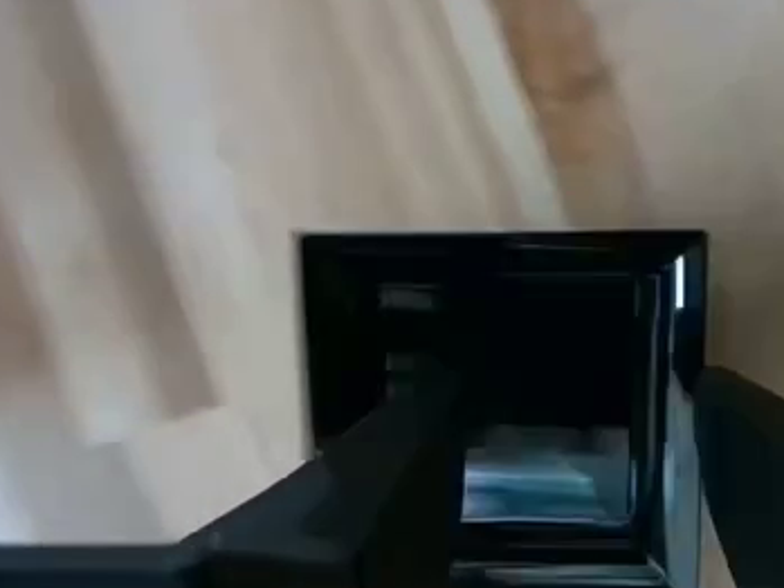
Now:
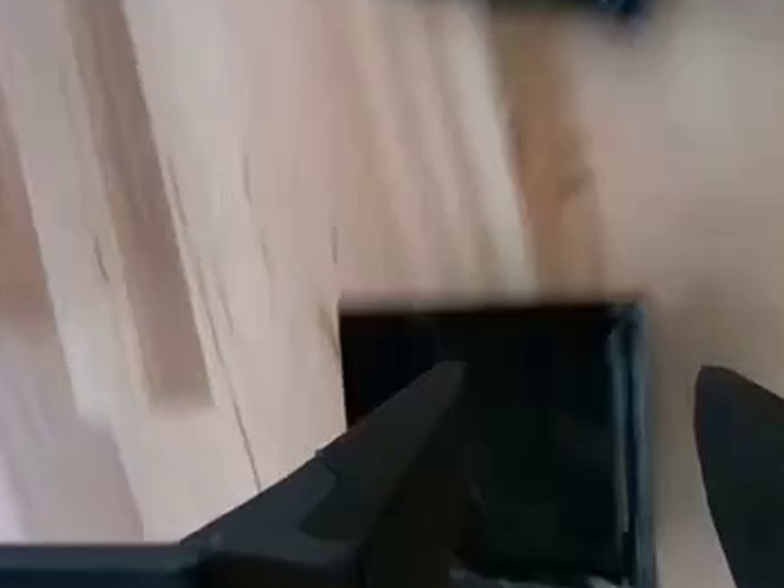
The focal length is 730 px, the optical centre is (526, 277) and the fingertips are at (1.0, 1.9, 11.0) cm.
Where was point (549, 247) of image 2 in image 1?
[571, 165]
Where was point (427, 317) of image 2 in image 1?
[434, 256]
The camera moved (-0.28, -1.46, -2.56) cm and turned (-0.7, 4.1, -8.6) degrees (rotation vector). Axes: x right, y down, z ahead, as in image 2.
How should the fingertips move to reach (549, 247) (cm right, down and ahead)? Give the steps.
In image 1: (571, 165)
Lens distortion: small
Corrected for the turn = (571, 165) rotated by (0.7, -4.1, 8.6) degrees = (536, 160)
Disparity in y = 160 - 247 = -87 px
Pixels from centre = 160 - 277 = -117 px
Depth = (focal length * move down - pixels from centre * move ahead) / disparity = (730 * (-1.46) - (-117) * (-2.56)) / (-87) = (-1065.8 - 299.52) / (-87) = -1365.32 / (-87) = 15.7 cm
Right of the camera = (x - centre x) * depth / focal length = (549 - 526) * 15.7 / 730 = 0.5 cm
Down from the camera = (y - centre y) * depth / focal length = (247 - 277) * 15.7 / 730 = -0.6 cm
Offset = (right, down, depth) - fingertips = (0.5, -0.6, 15.7) - (1.0, 1.9, 11.0) = (-0.5, -2.5, 4.7) cm
Between the fingers? no
